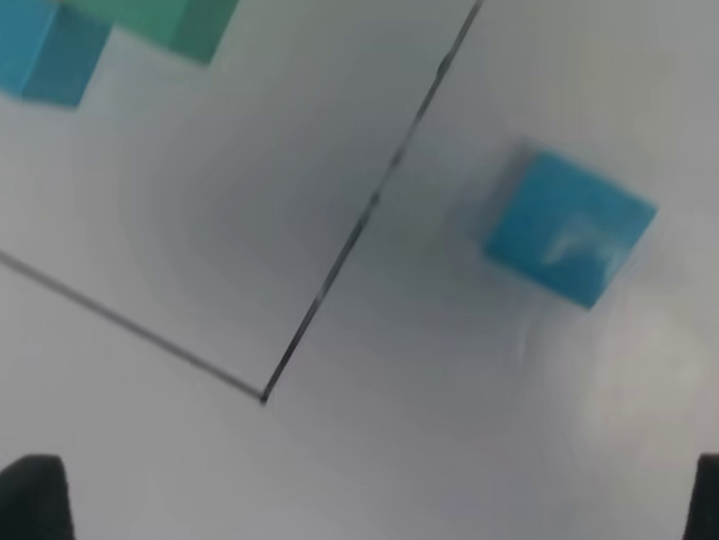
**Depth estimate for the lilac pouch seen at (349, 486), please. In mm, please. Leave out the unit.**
Not visible

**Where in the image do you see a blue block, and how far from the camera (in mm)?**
(571, 227), 253 millimeters

